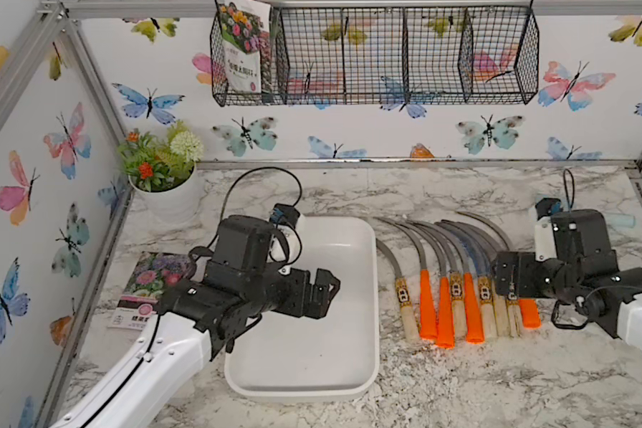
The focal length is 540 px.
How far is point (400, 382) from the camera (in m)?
0.91
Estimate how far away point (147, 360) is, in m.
0.50
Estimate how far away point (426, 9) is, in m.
0.95
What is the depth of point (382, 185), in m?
1.20
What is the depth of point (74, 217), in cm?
105.7
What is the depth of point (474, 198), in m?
1.17
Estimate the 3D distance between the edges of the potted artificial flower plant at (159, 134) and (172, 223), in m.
0.18
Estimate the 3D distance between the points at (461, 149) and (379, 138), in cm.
19.3
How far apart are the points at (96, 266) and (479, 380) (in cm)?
79.9
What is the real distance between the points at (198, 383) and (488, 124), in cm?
80.0
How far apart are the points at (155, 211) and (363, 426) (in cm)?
61.6
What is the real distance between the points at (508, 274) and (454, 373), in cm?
22.5
